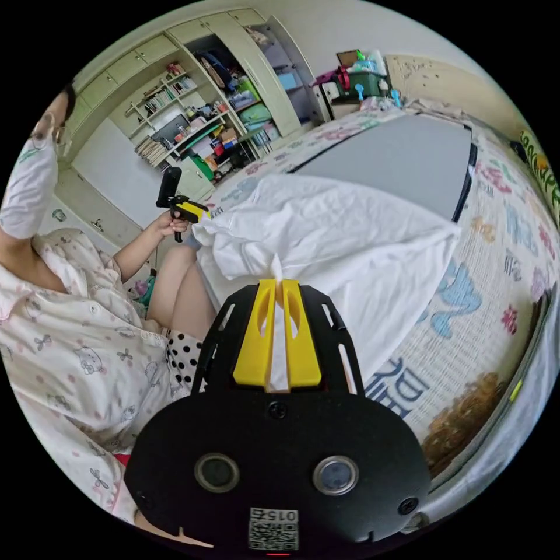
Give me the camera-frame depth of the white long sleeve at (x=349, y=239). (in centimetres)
30.7 cm
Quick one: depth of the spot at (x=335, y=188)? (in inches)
15.5 in
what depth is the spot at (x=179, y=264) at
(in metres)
0.576 m
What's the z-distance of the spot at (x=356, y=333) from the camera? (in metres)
0.234 m
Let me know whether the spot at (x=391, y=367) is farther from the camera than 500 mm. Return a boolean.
false
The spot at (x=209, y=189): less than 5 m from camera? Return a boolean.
true
